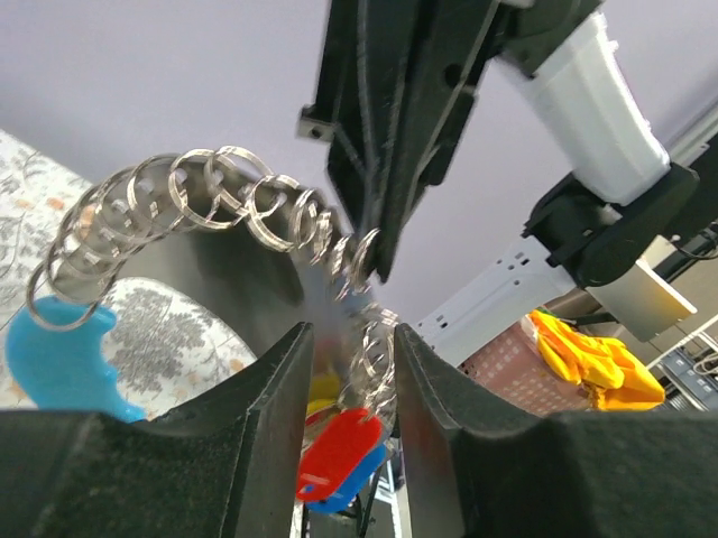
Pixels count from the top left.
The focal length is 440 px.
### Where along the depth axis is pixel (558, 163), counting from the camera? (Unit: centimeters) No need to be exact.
73 cm

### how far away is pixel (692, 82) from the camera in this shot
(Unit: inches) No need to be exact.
27 in

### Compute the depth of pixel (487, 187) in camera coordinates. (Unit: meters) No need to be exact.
0.74 m

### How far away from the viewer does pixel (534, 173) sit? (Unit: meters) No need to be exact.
0.74 m

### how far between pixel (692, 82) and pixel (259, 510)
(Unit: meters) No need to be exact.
0.87 m

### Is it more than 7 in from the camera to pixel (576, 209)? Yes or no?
Yes

